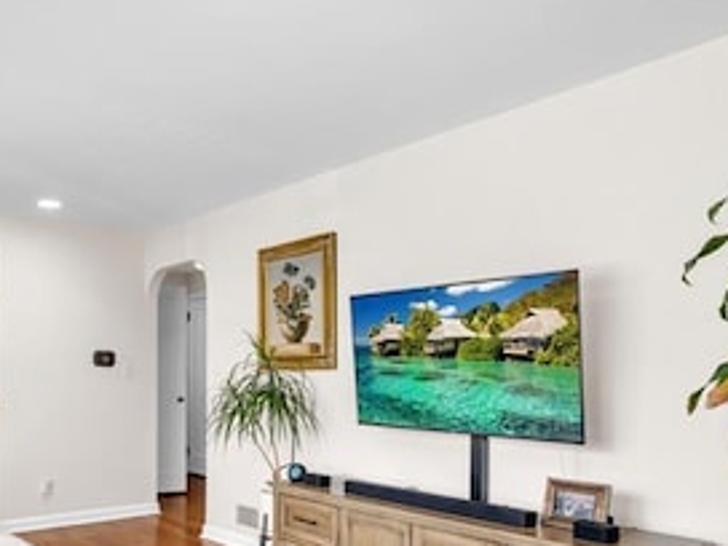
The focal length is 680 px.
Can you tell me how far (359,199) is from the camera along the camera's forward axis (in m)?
3.98

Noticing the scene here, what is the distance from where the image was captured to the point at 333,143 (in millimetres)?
3676

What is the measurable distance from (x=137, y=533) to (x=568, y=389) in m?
3.28

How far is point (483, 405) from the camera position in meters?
3.05

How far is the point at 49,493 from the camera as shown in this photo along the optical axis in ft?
15.2

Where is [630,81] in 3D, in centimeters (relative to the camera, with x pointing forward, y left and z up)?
(310, -97, 70)

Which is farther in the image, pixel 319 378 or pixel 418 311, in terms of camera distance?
pixel 319 378

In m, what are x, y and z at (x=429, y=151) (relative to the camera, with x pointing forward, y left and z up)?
(3.71, -0.28, 0.58)

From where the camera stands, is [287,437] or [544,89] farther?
[287,437]

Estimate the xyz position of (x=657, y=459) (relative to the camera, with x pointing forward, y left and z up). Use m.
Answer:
(2.82, -1.07, -0.74)

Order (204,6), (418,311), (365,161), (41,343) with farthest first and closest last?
(41,343), (365,161), (418,311), (204,6)

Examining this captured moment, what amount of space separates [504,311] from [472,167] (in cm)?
83

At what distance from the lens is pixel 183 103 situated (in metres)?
3.02

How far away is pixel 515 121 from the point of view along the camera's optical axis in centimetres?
341

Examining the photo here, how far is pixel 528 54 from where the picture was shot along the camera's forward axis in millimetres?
2866

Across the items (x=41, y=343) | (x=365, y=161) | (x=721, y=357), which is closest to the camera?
(x=721, y=357)

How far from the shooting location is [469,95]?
10.5ft

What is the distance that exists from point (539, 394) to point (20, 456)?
3.70m

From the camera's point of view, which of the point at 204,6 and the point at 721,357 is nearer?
the point at 204,6

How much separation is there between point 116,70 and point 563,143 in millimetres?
1881

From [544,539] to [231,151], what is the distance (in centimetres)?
239

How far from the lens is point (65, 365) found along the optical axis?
192 inches

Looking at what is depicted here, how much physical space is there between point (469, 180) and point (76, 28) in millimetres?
1941
